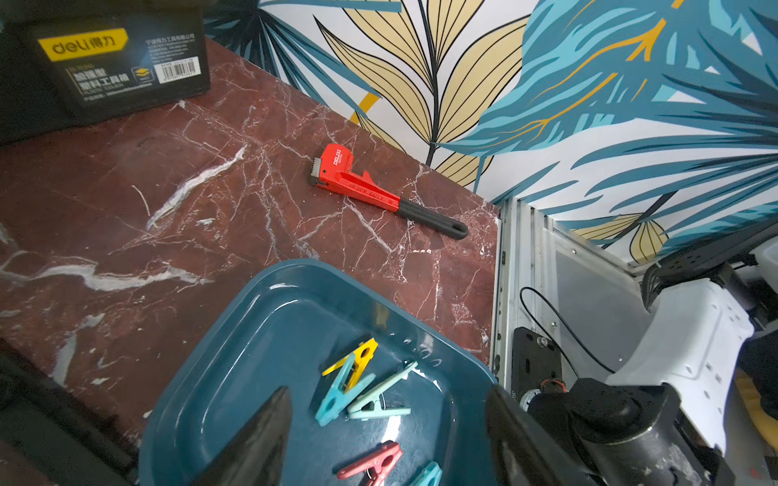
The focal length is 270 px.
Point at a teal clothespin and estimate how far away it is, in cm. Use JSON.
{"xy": [379, 412], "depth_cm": 24.6}
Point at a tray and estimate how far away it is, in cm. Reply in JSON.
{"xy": [304, 312], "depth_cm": 26.2}
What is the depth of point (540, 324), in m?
0.379
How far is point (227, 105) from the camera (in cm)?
33.3
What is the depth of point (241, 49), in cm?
41.1
